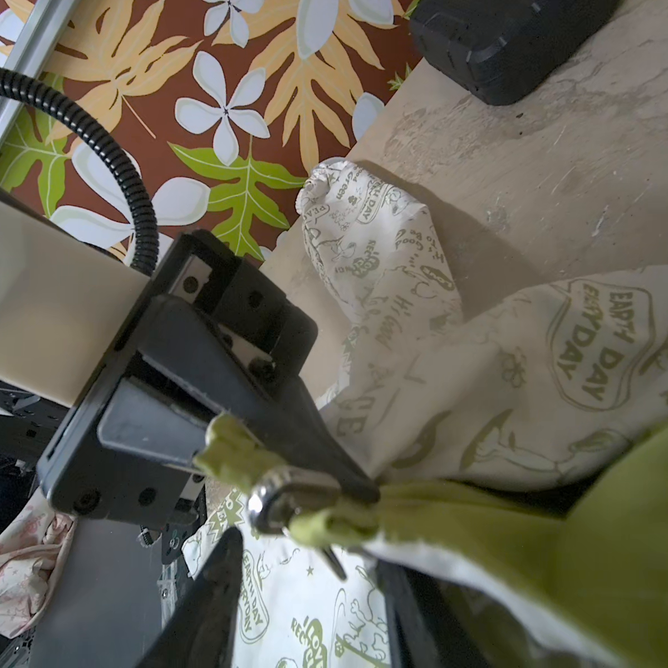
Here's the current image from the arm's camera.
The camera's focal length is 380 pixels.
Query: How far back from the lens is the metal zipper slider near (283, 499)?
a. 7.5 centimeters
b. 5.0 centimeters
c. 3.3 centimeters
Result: a. 7.5 centimeters
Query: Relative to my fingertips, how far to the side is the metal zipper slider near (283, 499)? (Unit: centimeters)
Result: 0.5 centimeters left.
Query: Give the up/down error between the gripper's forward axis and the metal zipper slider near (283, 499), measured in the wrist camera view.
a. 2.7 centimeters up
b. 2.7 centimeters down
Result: a. 2.7 centimeters up
